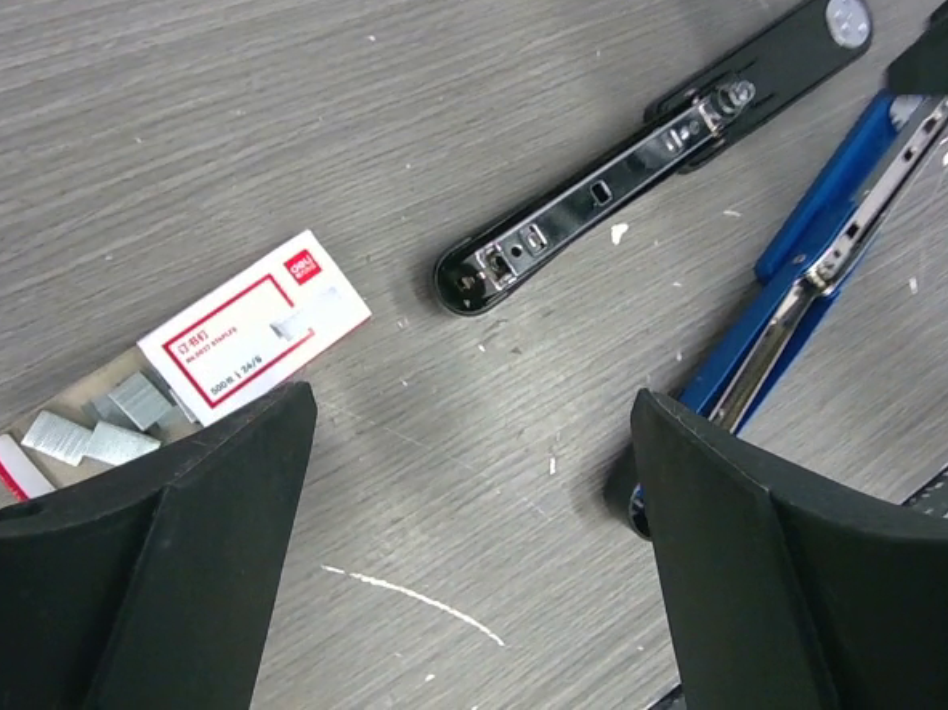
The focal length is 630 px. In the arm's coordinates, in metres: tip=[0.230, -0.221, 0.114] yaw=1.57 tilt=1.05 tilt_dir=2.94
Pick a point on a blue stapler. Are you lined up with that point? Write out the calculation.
Blue stapler: pixel (809, 260)
Spot straight below the gripper: (386, 403)
Offset right in the picture ≈ 0.183 m
Offset up in the picture ≈ 0.066 m
Picture right, in the arm's axes = (cos(yaw), sin(yaw)) = (cos(1.57), sin(1.57)) = (0.001, 1.000)
Picture up, in the arm's axes = (-sin(yaw), cos(yaw)) = (-1.000, 0.001)
Move = offset right · picture right + offset up · picture up = 0.183 · (0.001, 1.000) + 0.066 · (-1.000, 0.001) = (-0.066, 0.183) m
Target = tip + move = (0.230, -0.221) + (-0.066, 0.183) = (0.164, -0.038) m
Length of the move = √((-0.066)² + 0.183²) = 0.195 m
Lined up (within 0.02 m)? 0.195 ≥ 0.02, so no
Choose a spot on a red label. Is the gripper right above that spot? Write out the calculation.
Red label: pixel (303, 268)
Spot straight below the gripper: (386, 403)
Offset right in the picture ≈ -0.034 m
Offset up in the picture ≈ 0.047 m
Picture right, in the arm's axes = (cos(yaw), sin(yaw)) = (cos(1.57), sin(1.57)) = (0.001, 1.000)
Picture up, in the arm's axes = (-sin(yaw), cos(yaw)) = (-1.000, 0.001)
Move = offset right · picture right + offset up · picture up = -0.034 · (0.001, 1.000) + 0.047 · (-1.000, 0.001) = (-0.047, -0.034) m
Target = tip + move = (0.230, -0.221) + (-0.047, -0.034) = (0.183, -0.255) m
Length of the move = √((-0.047)² + (-0.034)²) = 0.058 m
Lined up (within 0.02 m)? 0.058 ≥ 0.02, so no
